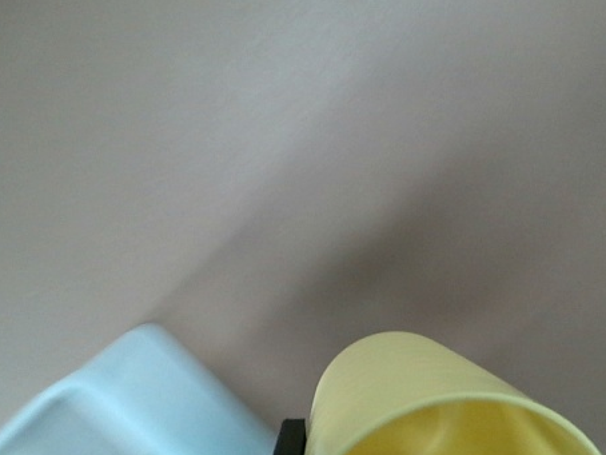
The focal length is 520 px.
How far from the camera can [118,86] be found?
0.326 m

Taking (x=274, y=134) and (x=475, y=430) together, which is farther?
(x=274, y=134)

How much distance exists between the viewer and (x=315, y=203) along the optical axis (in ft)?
1.086

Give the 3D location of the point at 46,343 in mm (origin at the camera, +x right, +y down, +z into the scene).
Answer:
(-177, 81, 366)

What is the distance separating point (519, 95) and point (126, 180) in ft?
0.819

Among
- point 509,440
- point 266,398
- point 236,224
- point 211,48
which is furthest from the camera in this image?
point 266,398

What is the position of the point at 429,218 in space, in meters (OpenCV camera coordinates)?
(0.081, -0.006, 0.327)

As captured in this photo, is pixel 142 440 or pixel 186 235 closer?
pixel 186 235

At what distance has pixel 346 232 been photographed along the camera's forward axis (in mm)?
333

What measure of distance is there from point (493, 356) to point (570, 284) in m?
0.071

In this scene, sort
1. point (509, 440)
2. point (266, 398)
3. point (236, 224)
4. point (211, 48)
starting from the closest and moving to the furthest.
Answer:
point (509, 440)
point (211, 48)
point (236, 224)
point (266, 398)

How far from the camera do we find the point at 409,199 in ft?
1.067

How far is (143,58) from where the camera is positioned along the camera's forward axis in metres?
0.321

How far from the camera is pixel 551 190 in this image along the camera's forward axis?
0.317m

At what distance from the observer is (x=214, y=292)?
349mm

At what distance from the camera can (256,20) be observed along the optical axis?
311 millimetres

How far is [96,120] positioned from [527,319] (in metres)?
0.306

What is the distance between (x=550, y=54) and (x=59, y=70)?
29.4cm

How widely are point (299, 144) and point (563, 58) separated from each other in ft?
0.546

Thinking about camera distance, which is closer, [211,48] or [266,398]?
[211,48]

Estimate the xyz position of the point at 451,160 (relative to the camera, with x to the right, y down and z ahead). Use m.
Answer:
(0.093, -0.041, 0.318)

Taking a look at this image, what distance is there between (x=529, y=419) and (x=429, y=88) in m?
0.207

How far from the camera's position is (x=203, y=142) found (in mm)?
329
